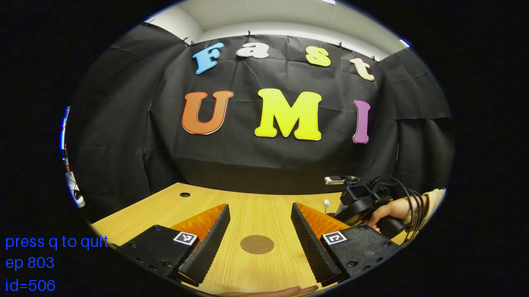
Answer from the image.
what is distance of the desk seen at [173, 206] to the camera 37.7 centimeters
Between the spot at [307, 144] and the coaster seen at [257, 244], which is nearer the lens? the coaster seen at [257, 244]
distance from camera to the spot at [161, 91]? 48.9 centimeters
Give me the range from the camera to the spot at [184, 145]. 59.7 centimeters
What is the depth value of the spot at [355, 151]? 65.7 centimeters
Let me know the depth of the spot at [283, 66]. 64.3 centimeters
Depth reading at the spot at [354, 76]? 62.5 centimeters
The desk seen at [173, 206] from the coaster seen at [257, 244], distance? 34.4 centimeters
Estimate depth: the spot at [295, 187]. 65.9 centimeters
